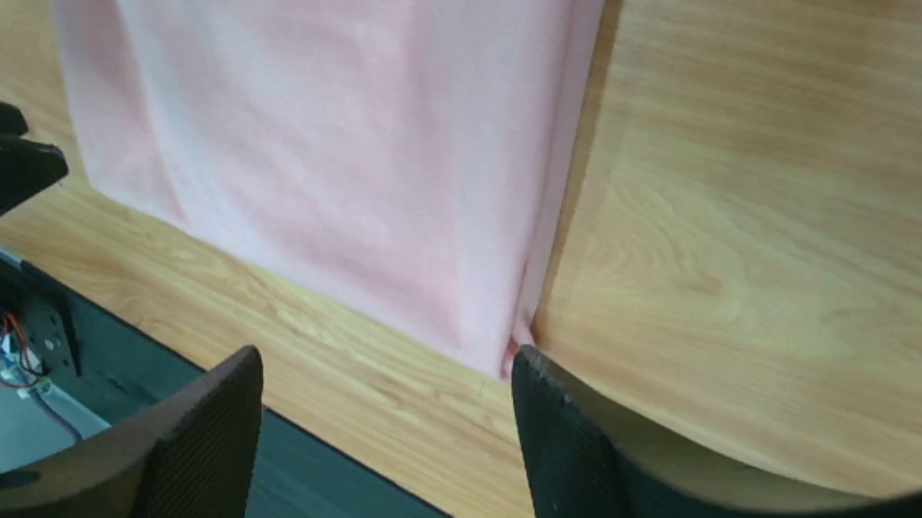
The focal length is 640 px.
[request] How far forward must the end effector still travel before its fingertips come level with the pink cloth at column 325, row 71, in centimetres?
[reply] 12.0 cm
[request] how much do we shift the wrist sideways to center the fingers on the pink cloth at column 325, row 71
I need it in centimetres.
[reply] 2.3 cm left
